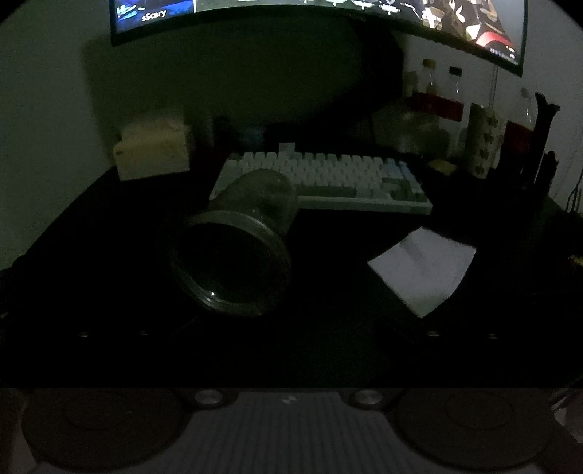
Which sits further from the lens, the white keyboard at x=328, y=182 or the white tissue at x=422, y=269?
the white keyboard
Which sits further from the lens, the spot at pixel x=82, y=177 or the spot at pixel x=441, y=92?
the spot at pixel x=82, y=177
Which sits further from the lens, the pale box at x=153, y=153 or the spot at pixel x=383, y=110?
the spot at pixel x=383, y=110
Which sits further from the lens, the spot at pixel x=187, y=131 or the spot at pixel x=235, y=109?
the spot at pixel x=235, y=109
